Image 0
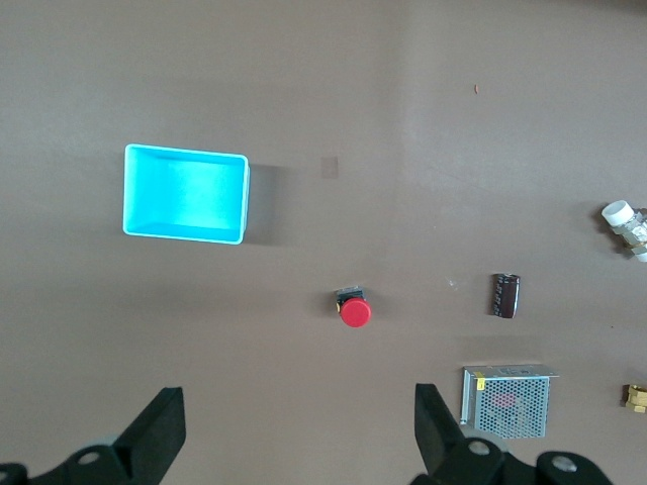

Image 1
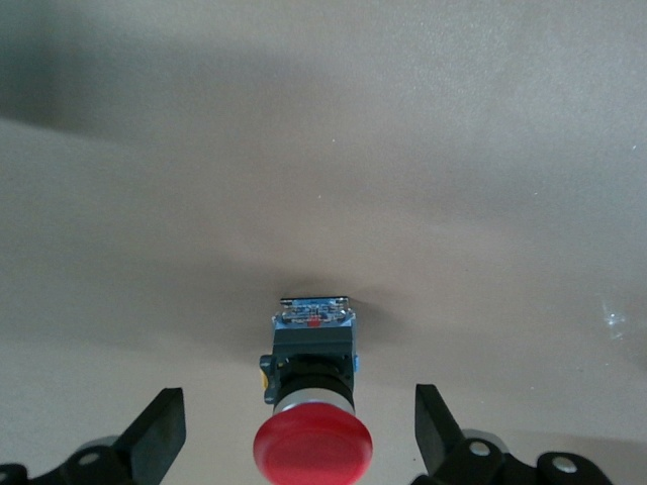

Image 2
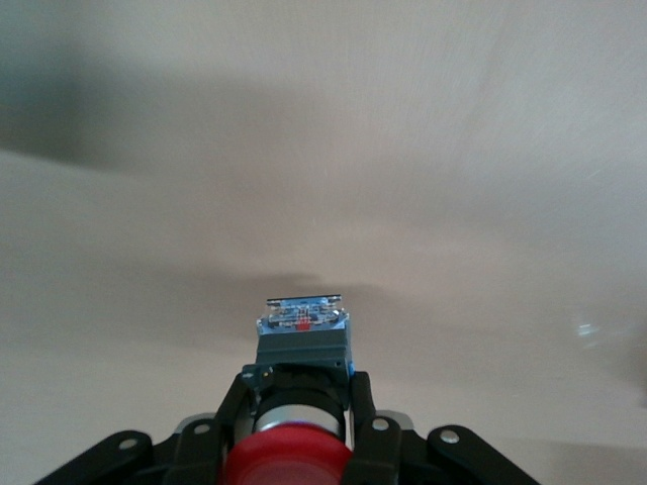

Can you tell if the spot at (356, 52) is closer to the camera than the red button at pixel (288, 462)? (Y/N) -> N
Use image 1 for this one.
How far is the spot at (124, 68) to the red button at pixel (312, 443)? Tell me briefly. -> Looks like 148 millimeters.
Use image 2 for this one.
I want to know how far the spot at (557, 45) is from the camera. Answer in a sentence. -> The depth is 160 millimeters.
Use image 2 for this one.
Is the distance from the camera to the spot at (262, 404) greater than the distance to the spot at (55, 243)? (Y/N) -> N
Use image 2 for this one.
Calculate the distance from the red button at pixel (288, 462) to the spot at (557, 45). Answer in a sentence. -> It comes to 185 millimeters.
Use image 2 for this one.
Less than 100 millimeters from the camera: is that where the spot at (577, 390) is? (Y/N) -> N
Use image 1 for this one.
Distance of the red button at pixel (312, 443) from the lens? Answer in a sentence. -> Its depth is about 122 millimeters.
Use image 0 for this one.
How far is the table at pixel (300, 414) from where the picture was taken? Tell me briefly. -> Depth: 599 millimeters.
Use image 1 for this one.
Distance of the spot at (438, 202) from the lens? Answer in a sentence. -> That's 170 millimeters.
